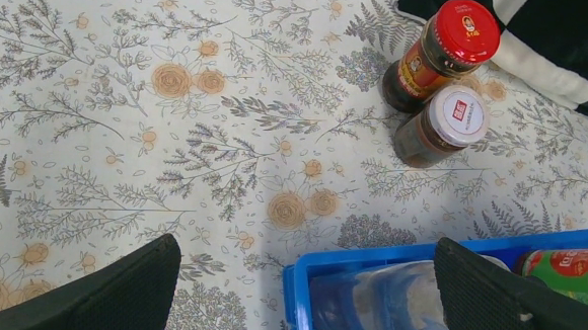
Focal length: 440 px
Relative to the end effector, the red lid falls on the right.
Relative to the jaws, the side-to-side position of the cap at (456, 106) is 0.140 meters right.
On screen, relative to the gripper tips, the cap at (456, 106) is higher.
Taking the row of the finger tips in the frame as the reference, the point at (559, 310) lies below it.
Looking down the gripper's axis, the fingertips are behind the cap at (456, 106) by 0.251 meters.
